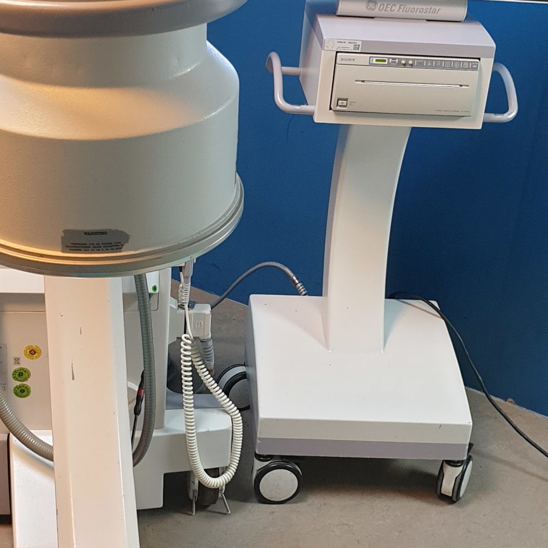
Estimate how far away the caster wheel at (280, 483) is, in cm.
277.4
